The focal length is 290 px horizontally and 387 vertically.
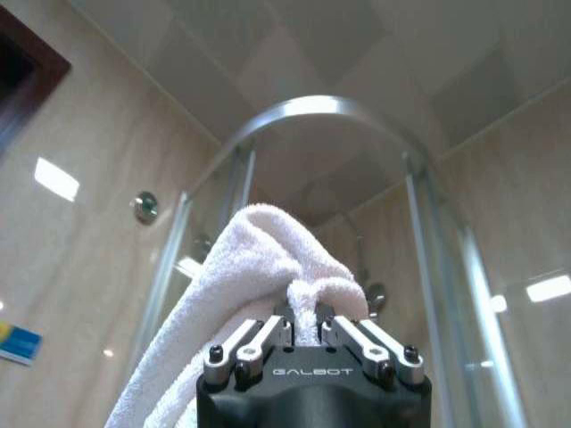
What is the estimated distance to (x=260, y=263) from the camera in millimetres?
222

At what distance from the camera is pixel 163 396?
19.4 cm

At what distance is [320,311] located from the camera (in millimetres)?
198

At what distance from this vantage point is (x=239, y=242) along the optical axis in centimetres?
23.1

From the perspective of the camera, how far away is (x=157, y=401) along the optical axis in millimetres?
196

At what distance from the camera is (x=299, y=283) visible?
8.50 inches
